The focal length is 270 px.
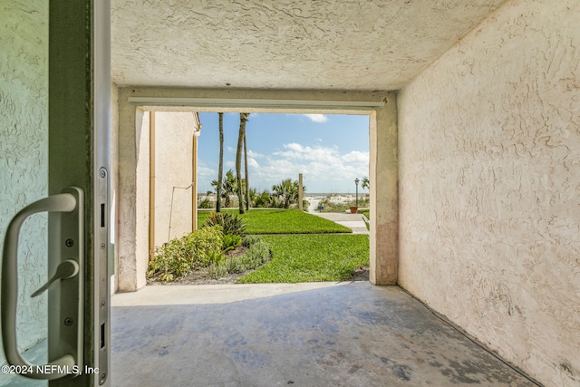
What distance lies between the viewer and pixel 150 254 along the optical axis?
14.6ft

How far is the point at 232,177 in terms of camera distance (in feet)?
59.3

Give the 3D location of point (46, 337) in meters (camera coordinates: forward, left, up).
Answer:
(0.61, 0.54, -0.32)

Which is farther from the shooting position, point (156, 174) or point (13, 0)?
point (156, 174)

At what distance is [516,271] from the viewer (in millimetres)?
2117

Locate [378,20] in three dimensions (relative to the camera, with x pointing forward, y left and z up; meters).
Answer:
(2.35, -0.76, 1.49)

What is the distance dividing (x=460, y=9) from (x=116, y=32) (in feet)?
9.78

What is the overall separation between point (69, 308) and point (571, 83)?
2713 millimetres

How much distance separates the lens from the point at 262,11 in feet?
7.31

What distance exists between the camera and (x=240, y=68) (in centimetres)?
325

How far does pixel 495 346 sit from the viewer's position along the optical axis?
2.31 metres

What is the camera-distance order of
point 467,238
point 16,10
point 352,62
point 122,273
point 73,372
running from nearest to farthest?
point 73,372 → point 16,10 → point 467,238 → point 352,62 → point 122,273

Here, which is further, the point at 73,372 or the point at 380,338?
the point at 380,338

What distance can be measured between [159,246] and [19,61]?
459 centimetres

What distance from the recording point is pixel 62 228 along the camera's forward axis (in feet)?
2.02

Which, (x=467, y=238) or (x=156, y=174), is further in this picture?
(x=156, y=174)

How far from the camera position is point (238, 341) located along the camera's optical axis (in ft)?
8.39

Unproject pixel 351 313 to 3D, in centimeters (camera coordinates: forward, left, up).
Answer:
(315, -71, -138)

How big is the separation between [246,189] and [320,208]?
16.9 ft

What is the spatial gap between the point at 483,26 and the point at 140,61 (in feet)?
11.2

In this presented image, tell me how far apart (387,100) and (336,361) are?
11.5 feet

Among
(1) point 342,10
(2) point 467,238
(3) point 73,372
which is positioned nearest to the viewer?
(3) point 73,372

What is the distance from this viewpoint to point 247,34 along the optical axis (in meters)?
2.55
